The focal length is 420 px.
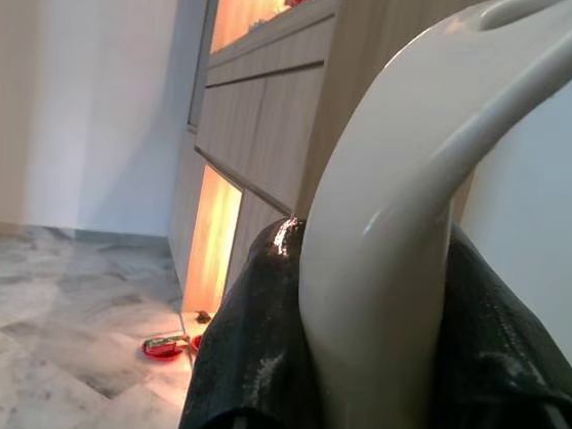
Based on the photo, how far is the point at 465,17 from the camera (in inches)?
2.78

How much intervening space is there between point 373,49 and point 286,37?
32.0cm

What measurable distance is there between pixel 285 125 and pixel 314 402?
36.71 inches

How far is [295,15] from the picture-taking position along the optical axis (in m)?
1.02

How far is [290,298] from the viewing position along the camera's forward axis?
6.3 cm

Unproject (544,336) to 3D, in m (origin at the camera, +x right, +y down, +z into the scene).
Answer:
(0.039, 0.018, 0.062)

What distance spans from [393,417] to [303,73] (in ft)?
3.00

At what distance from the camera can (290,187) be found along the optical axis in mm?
879

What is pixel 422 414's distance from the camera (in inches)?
2.53

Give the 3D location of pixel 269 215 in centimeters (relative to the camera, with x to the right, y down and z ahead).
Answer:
(-4.0, 0.2, 98.1)

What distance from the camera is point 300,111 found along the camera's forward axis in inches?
34.84

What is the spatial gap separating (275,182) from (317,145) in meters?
0.17

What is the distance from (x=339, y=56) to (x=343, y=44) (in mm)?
25

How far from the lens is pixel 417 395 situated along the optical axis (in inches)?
2.46

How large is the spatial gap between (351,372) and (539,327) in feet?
0.10

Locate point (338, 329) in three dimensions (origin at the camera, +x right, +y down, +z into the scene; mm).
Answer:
(7, 16, 58)

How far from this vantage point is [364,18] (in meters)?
0.81

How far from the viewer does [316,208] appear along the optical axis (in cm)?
6.3
